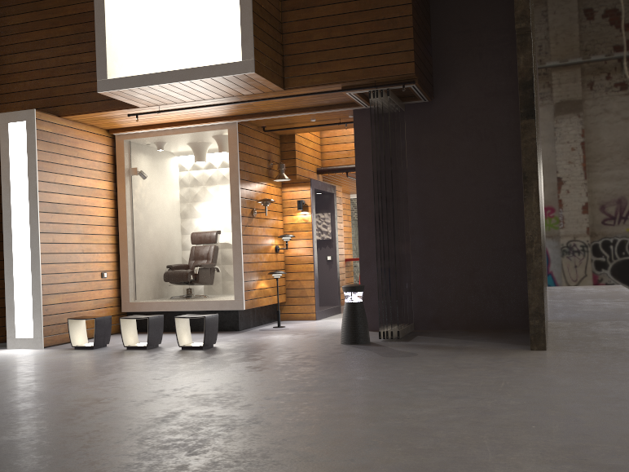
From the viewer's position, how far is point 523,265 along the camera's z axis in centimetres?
921

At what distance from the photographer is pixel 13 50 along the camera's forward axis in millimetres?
10025

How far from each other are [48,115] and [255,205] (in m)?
3.14

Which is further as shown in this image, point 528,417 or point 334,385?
point 334,385

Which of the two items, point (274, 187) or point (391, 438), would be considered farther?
point (274, 187)

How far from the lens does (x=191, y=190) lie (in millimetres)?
12407

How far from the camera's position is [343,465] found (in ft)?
11.5

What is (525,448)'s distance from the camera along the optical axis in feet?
12.1

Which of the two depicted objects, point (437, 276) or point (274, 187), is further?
point (274, 187)

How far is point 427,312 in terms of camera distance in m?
9.58

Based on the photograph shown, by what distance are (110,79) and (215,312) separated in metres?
3.77

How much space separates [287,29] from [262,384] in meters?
4.68

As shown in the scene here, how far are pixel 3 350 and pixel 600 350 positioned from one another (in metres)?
7.08

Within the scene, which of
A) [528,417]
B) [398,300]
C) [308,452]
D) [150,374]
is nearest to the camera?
[308,452]

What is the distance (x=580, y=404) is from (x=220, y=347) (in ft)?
15.9

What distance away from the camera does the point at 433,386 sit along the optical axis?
216 inches

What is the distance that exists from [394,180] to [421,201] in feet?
3.53

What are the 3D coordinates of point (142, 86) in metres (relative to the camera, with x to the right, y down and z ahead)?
(-1.98, -1.71, 8.31)

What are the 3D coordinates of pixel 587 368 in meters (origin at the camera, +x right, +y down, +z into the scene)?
(2.30, 1.11, 6.07)

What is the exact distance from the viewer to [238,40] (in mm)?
9823

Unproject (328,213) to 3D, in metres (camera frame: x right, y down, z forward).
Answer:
(0.26, -0.39, 13.00)

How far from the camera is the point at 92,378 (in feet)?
21.6

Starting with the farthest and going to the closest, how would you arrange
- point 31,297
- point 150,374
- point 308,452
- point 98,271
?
point 98,271
point 31,297
point 150,374
point 308,452
